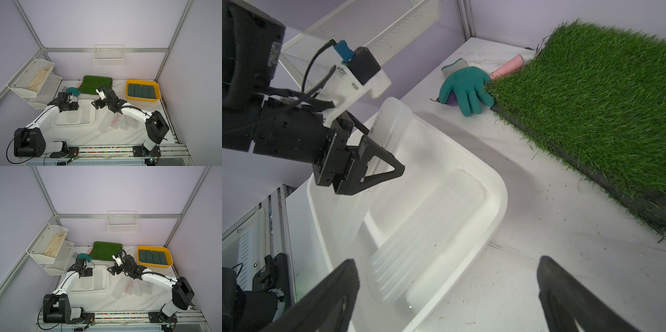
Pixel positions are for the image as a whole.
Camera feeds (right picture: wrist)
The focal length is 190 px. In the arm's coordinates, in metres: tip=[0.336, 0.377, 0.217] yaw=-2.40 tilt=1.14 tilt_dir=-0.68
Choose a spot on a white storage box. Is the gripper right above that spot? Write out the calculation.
White storage box: pixel (499, 183)
Spot straight below the gripper: (491, 296)
Offset right in the image ~ 0.035 m
Offset up in the image ~ 0.109 m
Image right, in the arm's axes = (cos(yaw), sin(yaw)) = (cos(-2.40), sin(-2.40)) = (-0.737, -0.675)
Image up, in the arm's axes = (-sin(yaw), cos(yaw)) = (0.675, -0.737)
Move = offset right * image right + offset up * image up = 0.035 * (-0.737, -0.675) + 0.109 * (0.675, -0.737) = (0.048, -0.104) m
Target = tip + move = (0.336, 0.377) + (0.048, -0.104) = (0.384, 0.273) m
Length of the move = sqrt(0.048**2 + (-0.104)**2) = 0.115 m
Lined up (within 0.02 m)? 0.115 >= 0.02, so no
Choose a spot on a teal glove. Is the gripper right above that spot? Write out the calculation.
Teal glove: pixel (465, 84)
Spot straight below the gripper: (491, 296)
Offset right in the image ~ 0.001 m
Offset up in the image ~ 0.389 m
Image right, in the arm's axes = (cos(yaw), sin(yaw)) = (cos(-2.40), sin(-2.40)) = (-0.737, -0.675)
Image up, in the arm's axes = (-sin(yaw), cos(yaw)) = (0.675, -0.737)
Move = offset right * image right + offset up * image up = 0.001 * (-0.737, -0.675) + 0.389 * (0.675, -0.737) = (0.262, -0.287) m
Target = tip + move = (0.336, 0.377) + (0.262, -0.287) = (0.598, 0.090) m
Length of the move = sqrt(0.262**2 + (-0.287)**2) = 0.389 m
Lined up (within 0.02 m)? 0.389 >= 0.02, so no
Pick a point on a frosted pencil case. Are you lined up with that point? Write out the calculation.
Frosted pencil case: pixel (393, 125)
Spot straight below the gripper: (491, 296)
Offset right in the image ~ -0.088 m
Offset up in the image ~ 0.173 m
Image right, in the arm's axes = (cos(yaw), sin(yaw)) = (cos(-2.40), sin(-2.40)) = (-0.737, -0.675)
Image up, in the arm's axes = (-sin(yaw), cos(yaw)) = (0.675, -0.737)
Move = offset right * image right + offset up * image up = -0.088 * (-0.737, -0.675) + 0.173 * (0.675, -0.737) = (0.182, -0.068) m
Target = tip + move = (0.336, 0.377) + (0.182, -0.068) = (0.518, 0.309) m
Length of the move = sqrt(0.182**2 + (-0.068)**2) = 0.194 m
Lined up (within 0.02 m)? 0.194 >= 0.02, so no
